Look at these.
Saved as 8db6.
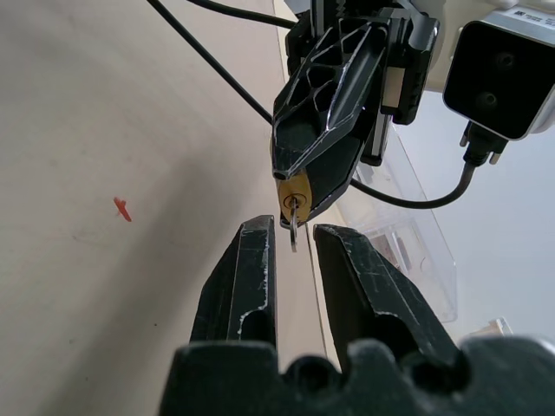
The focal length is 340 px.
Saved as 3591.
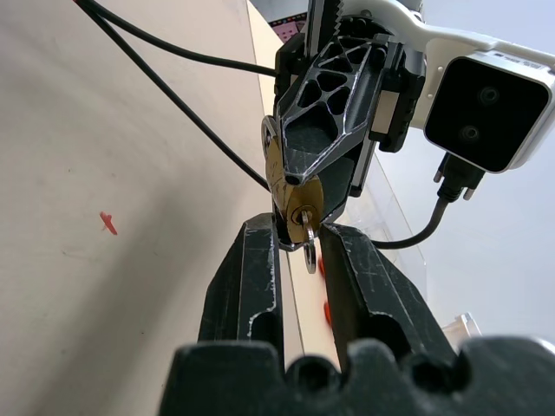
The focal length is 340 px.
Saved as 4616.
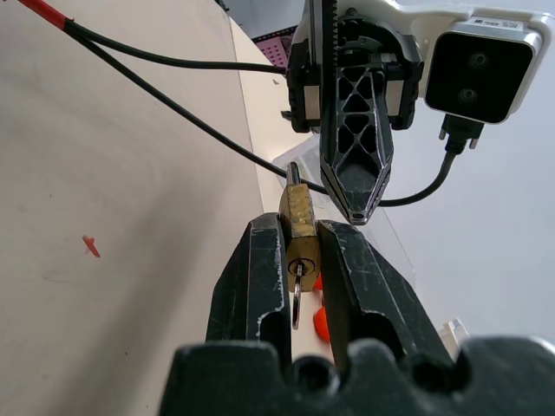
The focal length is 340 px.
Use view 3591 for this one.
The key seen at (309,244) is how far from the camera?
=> 99 mm
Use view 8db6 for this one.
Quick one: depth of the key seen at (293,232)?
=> 113 mm
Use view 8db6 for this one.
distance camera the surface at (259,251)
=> 80 mm
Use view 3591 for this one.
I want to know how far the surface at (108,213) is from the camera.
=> 209 mm
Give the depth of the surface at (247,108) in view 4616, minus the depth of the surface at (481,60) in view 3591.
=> 381 mm
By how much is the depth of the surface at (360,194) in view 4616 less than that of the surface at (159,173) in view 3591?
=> 144 mm
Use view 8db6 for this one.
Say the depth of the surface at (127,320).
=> 171 mm
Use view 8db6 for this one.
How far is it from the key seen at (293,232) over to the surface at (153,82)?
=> 199 mm
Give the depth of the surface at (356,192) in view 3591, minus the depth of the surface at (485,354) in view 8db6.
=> 116 mm
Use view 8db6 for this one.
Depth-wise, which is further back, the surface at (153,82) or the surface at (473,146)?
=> the surface at (153,82)
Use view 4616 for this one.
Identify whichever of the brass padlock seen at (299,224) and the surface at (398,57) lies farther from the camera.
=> the surface at (398,57)
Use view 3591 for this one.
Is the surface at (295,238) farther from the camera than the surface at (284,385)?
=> yes
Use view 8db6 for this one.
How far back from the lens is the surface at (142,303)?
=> 182 mm
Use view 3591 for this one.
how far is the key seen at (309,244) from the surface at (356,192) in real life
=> 81 mm
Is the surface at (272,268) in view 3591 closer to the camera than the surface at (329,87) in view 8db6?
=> yes
